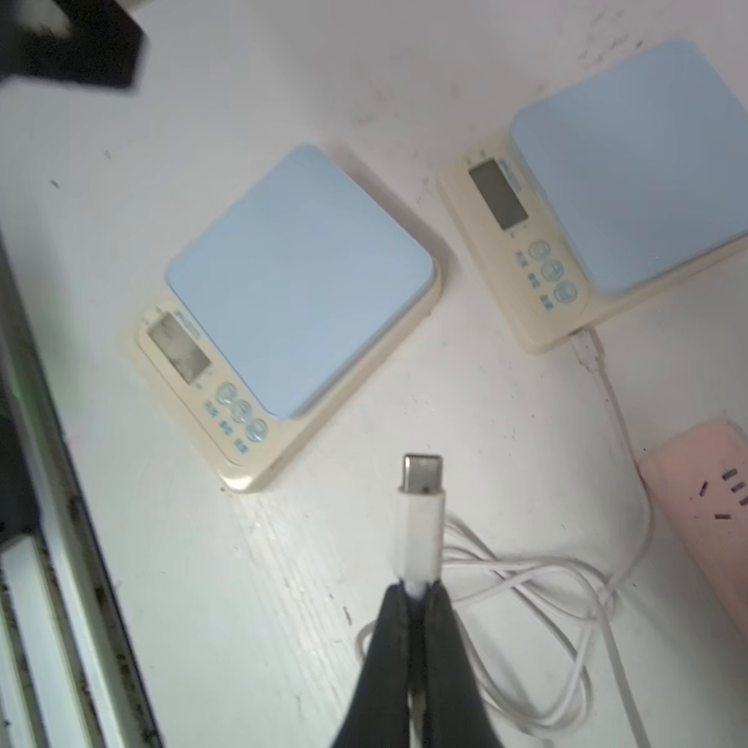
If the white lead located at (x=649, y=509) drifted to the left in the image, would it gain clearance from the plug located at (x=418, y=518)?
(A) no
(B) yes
A
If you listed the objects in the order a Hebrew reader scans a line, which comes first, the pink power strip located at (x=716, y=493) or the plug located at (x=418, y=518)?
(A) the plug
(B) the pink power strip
B
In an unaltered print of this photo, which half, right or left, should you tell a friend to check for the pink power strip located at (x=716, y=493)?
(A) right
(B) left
A
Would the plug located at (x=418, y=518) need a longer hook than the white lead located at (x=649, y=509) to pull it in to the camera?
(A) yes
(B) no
B
